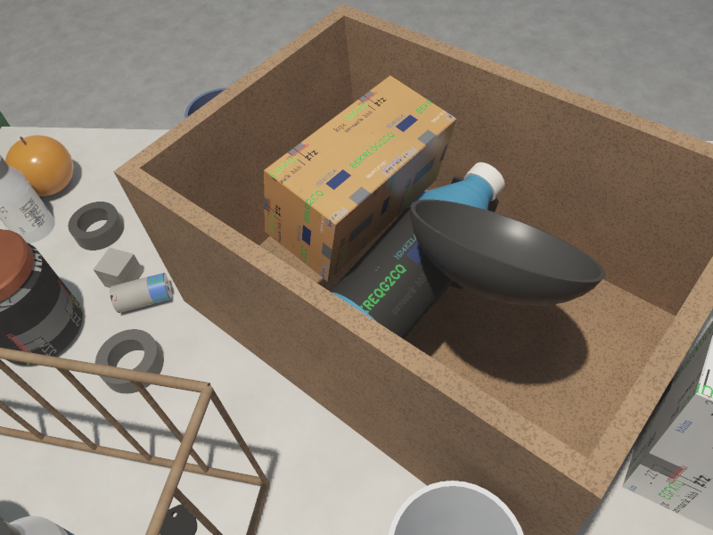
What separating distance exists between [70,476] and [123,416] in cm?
5.9

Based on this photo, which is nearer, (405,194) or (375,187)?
(375,187)

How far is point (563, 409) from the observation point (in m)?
0.494

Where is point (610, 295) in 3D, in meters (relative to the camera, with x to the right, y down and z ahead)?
(0.224, 0.025, 0.553)

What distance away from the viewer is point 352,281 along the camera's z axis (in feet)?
1.433

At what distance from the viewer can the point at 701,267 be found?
0.483 m

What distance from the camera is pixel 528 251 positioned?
0.445 metres

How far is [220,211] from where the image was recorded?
55.2cm

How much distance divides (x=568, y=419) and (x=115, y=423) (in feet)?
1.108

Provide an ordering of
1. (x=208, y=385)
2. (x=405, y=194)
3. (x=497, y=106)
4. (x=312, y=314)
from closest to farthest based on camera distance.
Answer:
(x=208, y=385) < (x=312, y=314) < (x=405, y=194) < (x=497, y=106)

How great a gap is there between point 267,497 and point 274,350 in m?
0.110

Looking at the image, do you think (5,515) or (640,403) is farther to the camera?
(5,515)

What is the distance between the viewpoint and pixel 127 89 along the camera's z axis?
7.626 ft

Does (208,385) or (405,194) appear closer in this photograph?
(208,385)

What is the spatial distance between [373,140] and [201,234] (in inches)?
5.21

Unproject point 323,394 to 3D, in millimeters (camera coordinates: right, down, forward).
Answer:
(-25, 99, 489)

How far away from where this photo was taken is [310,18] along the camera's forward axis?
250.9cm

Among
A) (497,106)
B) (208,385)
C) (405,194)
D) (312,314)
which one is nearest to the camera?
(208,385)

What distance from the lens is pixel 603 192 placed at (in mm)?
496

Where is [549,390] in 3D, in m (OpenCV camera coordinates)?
(0.156, 0.100, 0.504)

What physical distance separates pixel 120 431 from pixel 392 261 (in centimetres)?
22.8

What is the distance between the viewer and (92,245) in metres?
0.635

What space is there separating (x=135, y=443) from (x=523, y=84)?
0.399 metres
